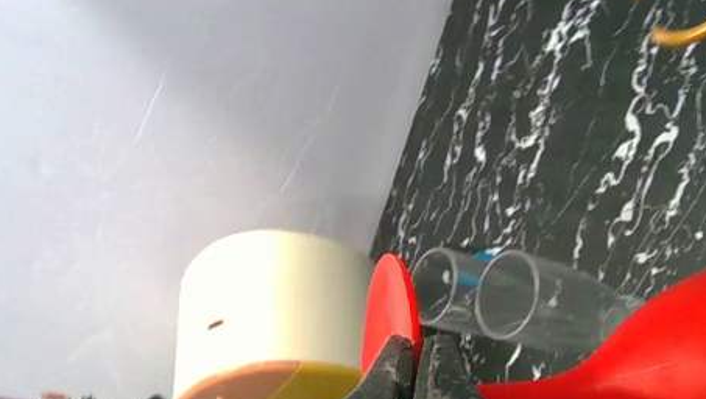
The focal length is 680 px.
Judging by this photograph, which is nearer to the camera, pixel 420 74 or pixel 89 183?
pixel 89 183

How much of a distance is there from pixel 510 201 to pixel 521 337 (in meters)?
0.367

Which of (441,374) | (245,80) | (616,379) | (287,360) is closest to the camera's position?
(441,374)

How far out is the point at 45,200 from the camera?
82.3 cm

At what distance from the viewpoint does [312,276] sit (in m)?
0.749

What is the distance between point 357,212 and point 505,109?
285mm

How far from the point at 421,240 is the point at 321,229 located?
6.46 inches

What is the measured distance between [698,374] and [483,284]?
10.07 inches

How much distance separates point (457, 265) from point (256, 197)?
51.7 centimetres

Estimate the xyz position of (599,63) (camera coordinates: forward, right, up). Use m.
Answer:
(0.670, 0.250, 0.138)

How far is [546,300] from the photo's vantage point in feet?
1.243

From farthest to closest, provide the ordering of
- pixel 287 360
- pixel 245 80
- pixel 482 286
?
1. pixel 245 80
2. pixel 287 360
3. pixel 482 286

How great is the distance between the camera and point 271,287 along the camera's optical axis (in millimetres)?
726

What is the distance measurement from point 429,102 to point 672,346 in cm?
79.3

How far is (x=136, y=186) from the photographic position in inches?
33.85

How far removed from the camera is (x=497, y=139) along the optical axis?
780 mm

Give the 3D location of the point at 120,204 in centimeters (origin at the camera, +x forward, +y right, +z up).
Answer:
(85.6, -27.1, -0.9)

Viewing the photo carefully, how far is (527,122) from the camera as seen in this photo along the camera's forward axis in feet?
2.436

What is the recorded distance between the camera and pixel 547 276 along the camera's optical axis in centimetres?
38.2

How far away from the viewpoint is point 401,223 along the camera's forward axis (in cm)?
91.7

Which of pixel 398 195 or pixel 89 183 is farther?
pixel 398 195

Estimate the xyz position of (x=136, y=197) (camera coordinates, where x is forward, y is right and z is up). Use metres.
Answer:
(0.862, -0.255, 0.000)

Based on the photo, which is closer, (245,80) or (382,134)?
(245,80)
